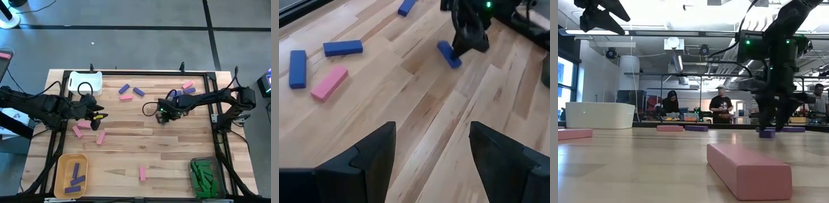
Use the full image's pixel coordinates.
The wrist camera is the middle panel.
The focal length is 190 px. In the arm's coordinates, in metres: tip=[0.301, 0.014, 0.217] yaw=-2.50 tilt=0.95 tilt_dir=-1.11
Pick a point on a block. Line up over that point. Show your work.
Block: at (449, 54)
Going straight down, the gripper lands at: (387, 187)
Error right in the image ≈ 0.121 m
Error up in the image ≈ 0.297 m
Image right, in the arm's axes = (cos(yaw), sin(yaw)) = (cos(-2.50), sin(-2.50)) = (-0.801, -0.598)
Image up, in the arm's axes = (-sin(yaw), cos(yaw)) = (0.598, -0.801)
Move = error right × image right + error up × image up = 0.121 × (-0.801, -0.598) + 0.297 × (0.598, -0.801) = (0.081, -0.310) m
Target = tip + move = (0.301, 0.014) + (0.081, -0.310) = (0.382, -0.296) m
Length of the move = √(0.081² + (-0.310)²) = 0.320 m
Lined up already (within 0.02 m)? 0.320 ≥ 0.02, so no
